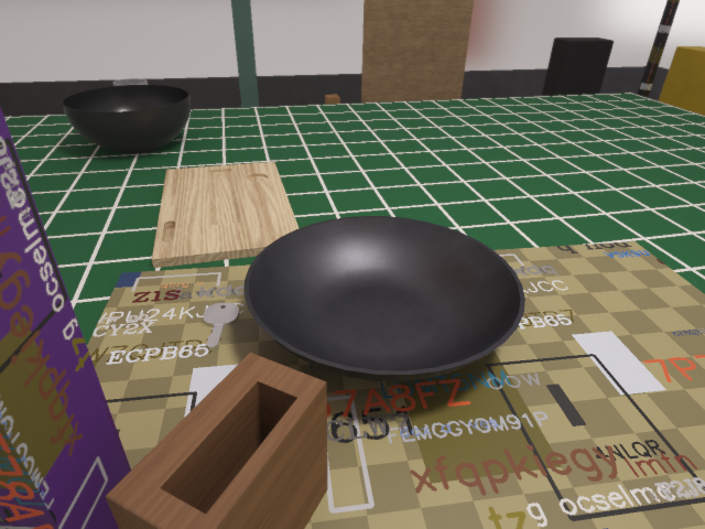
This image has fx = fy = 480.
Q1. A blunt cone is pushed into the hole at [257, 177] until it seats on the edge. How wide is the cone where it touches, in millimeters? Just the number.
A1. 27

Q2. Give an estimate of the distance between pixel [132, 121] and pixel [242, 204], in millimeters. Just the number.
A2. 212

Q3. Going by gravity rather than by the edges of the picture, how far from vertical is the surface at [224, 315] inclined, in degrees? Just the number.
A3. 90

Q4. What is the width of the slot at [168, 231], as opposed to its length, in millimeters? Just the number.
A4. 10

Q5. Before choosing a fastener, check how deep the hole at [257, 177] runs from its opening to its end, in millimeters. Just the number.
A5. 4

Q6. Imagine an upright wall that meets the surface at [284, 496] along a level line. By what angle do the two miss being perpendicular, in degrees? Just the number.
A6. 90

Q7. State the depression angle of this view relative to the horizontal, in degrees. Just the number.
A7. 32

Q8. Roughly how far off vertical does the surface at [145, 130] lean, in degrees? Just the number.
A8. 21

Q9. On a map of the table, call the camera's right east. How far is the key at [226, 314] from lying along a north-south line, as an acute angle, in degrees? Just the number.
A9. 3

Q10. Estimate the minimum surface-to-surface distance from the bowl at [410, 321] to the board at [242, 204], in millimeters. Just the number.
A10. 45

